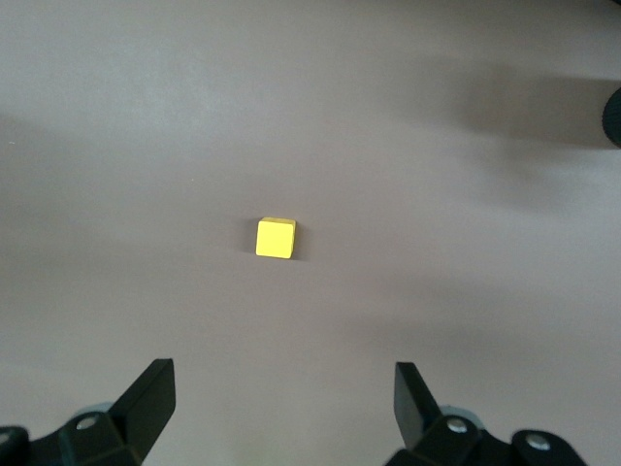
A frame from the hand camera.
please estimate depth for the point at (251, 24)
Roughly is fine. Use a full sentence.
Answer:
Looking through the camera, the point at (251, 24) is about 530 mm away.
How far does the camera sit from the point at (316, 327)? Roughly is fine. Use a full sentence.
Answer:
From where the picture was taken, the point at (316, 327) is about 601 mm away.
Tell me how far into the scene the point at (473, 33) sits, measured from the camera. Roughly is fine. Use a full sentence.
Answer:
The point at (473, 33) sits 527 mm from the camera.
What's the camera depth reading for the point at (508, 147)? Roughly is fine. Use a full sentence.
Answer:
The point at (508, 147) appears at a camera distance of 550 mm.
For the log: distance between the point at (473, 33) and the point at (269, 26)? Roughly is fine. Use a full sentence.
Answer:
Going straight from the point at (473, 33) to the point at (269, 26) covers 290 mm.
